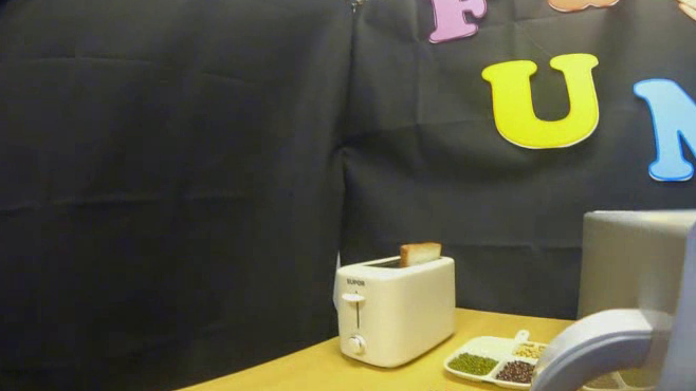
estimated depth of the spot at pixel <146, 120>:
71.2cm
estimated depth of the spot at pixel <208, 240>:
78.0cm
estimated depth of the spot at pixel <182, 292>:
71.1cm
